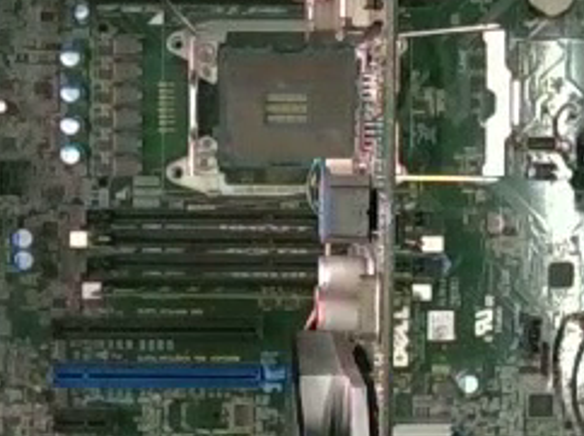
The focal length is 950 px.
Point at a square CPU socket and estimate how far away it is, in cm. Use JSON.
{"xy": [283, 99], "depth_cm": 41.0}
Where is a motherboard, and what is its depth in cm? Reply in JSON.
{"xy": [148, 136], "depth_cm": 41.1}
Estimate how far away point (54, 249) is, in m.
0.413
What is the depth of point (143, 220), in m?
0.411
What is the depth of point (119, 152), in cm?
41.0
